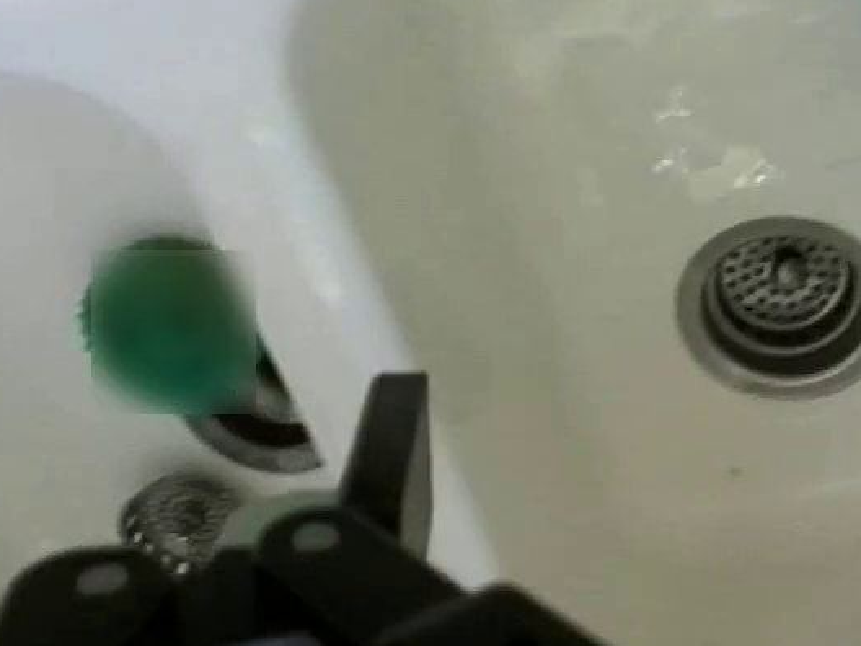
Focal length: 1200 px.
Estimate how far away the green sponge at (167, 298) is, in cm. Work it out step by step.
Actual size ≈ 10.1 cm
Opposite edges: (167, 237), (167, 411)
Size in pixels = 411 − 237 = 174 px
Depth = focal length × actual size / size in pixels = 1200 × 10.1 / 174 = 69.7 cm
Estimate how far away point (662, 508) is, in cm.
69.0
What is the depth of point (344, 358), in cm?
48.0
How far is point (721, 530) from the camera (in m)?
0.68
